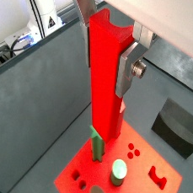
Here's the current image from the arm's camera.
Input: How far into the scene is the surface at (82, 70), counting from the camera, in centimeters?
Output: roughly 47.8 centimeters
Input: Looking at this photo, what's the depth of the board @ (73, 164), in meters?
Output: roughly 0.345 meters
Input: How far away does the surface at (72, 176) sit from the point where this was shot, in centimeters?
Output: roughly 34.0 centimeters
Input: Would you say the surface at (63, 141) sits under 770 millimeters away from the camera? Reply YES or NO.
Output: YES
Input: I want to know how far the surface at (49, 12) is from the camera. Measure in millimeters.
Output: roughly 537 millimeters
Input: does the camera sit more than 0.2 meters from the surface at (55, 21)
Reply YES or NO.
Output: YES
